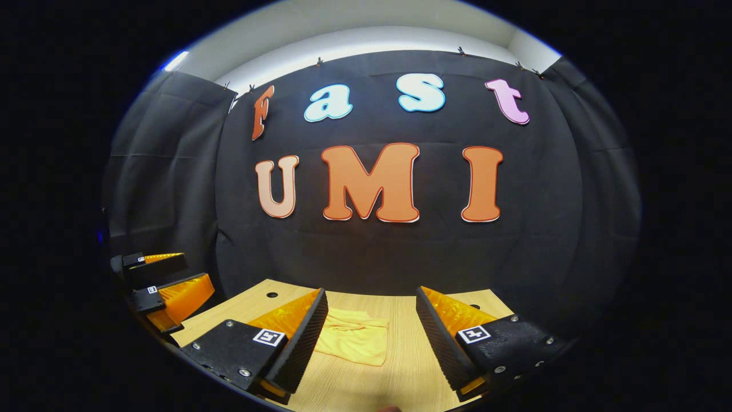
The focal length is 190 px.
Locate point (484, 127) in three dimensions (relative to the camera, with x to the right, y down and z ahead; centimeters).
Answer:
(44.9, -36.3, 52.8)

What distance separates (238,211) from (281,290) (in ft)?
1.560

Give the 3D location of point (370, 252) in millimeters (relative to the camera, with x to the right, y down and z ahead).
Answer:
(11, 175, 664)

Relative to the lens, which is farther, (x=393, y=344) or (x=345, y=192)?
(x=345, y=192)

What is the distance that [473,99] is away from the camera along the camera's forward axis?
0.519m

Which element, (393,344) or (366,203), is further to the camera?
(366,203)

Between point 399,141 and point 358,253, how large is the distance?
1.595ft

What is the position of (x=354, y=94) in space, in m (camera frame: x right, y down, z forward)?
(-0.050, -0.532, 0.602)

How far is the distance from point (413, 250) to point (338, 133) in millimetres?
568

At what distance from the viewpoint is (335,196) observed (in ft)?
2.144

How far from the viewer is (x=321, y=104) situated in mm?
634

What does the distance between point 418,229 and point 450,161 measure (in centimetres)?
29.5

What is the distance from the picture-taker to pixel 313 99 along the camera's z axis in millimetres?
641

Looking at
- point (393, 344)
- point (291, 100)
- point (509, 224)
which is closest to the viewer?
point (393, 344)

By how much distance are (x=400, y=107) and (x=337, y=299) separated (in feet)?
2.938

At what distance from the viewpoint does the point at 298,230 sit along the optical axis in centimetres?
71.2

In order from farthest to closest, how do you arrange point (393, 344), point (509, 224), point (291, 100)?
1. point (291, 100)
2. point (509, 224)
3. point (393, 344)

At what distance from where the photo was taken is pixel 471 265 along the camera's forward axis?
1.983 ft

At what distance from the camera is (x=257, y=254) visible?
76.7 centimetres

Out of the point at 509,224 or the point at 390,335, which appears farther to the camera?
the point at 509,224

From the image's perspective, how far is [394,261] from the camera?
65.3 centimetres

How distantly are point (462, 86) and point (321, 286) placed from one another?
3.802ft

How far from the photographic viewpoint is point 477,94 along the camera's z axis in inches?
20.06
